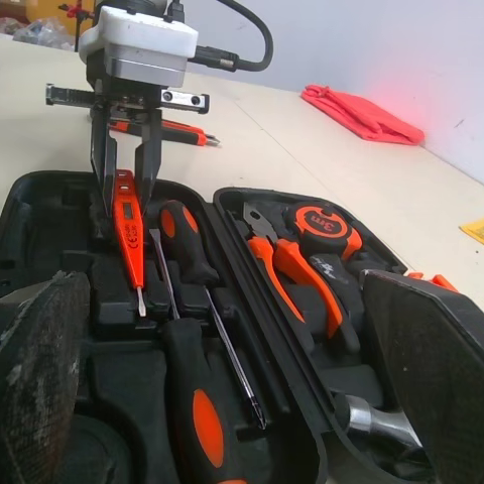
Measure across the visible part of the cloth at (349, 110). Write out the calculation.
Actual size ≈ 23.5 cm
Endpoints: (307, 87), (410, 144)
Size in the image = √((410 - 307)² + (144 - 87)²) = 118 px
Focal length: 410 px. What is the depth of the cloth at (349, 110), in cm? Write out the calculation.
Depth = focal length × actual size / size in the image = 410 × 23.5 / 118 = 81.7 cm
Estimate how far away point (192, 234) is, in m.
0.285
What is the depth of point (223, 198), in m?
0.345
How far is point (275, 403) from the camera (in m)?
0.201
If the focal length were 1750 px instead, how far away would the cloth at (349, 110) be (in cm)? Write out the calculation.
Depth = focal length × actual size / size in the image = 1750 × 23.5 / 118 = 348.5 cm
